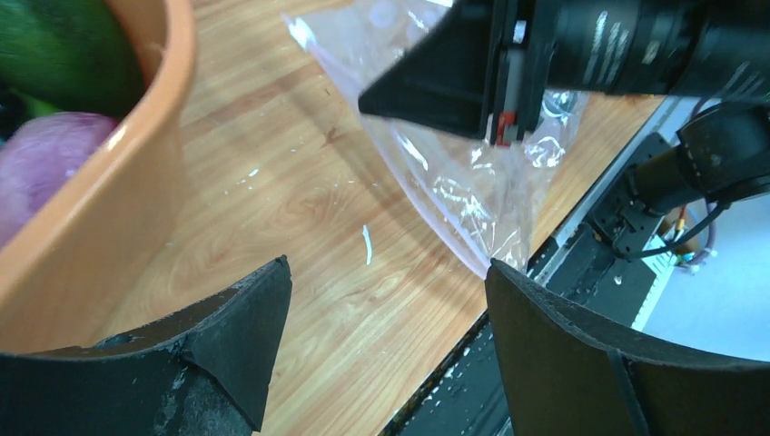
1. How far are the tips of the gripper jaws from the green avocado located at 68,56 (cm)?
The green avocado located at 68,56 lies roughly 15.9 cm from the fingertips.
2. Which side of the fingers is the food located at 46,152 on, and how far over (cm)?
Relative to the jaws, the side-to-side position of the food located at 46,152 is 13.1 cm left.
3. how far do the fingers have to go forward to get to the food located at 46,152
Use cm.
Projected onto the approach axis, the distance from the fingertips to the food located at 46,152 comes to 3.3 cm.
